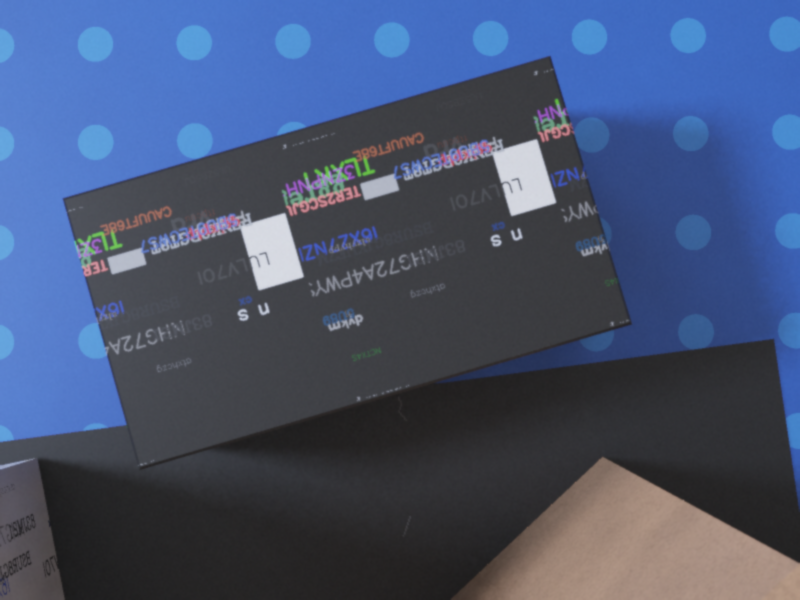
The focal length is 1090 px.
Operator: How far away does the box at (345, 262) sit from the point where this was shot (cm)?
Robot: 28.0
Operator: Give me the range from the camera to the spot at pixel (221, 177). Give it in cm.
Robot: 28.1
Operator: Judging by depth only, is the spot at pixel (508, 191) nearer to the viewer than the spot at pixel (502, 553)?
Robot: yep
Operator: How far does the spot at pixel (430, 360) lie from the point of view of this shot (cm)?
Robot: 27.9
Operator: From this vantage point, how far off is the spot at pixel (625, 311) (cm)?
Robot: 27.9
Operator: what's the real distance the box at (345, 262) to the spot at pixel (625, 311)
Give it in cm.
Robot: 7.3
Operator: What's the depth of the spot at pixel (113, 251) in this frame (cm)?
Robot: 28.0
